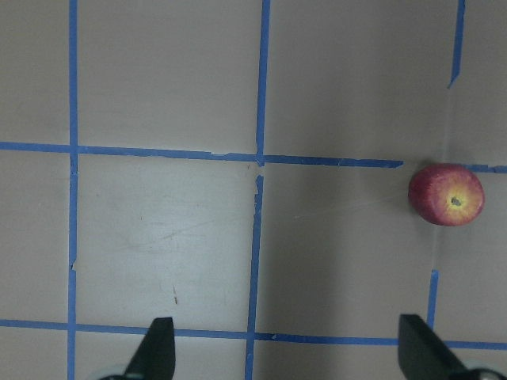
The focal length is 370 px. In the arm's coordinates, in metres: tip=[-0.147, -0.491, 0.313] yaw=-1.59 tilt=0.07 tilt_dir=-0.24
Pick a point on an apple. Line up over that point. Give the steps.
Apple: at (446, 193)
Going straight down, the gripper lands at: (263, 223)
Error right in the image ≈ 0.204 m
Error up in the image ≈ 0.039 m
Image right, in the arm's axes = (cos(yaw), sin(yaw)) = (cos(-1.59), sin(-1.59)) = (-0.019, -1.000)
Image up, in the arm's axes = (-sin(yaw), cos(yaw)) = (1.000, -0.019)
Move = error right · image right + error up · image up = 0.204 · (-0.019, -1.000) + 0.039 · (1.000, -0.019) = (0.035, -0.205) m
Goal = tip + move = (-0.147, -0.491) + (0.035, -0.205) = (-0.112, -0.696) m
Length of the move = √(0.035² + (-0.205)²) = 0.208 m
Lined up to begin with (within 0.02 m)? 0.208 ≥ 0.02, so no
